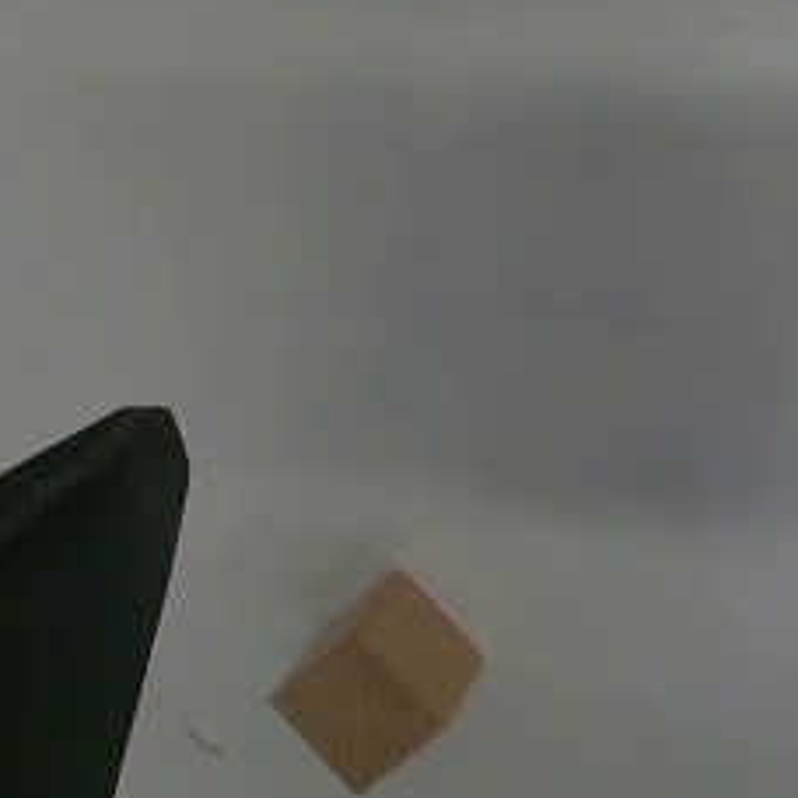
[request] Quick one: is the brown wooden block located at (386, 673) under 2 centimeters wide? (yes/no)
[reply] No
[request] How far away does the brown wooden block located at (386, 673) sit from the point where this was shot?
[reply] It's 29.1 centimeters away.
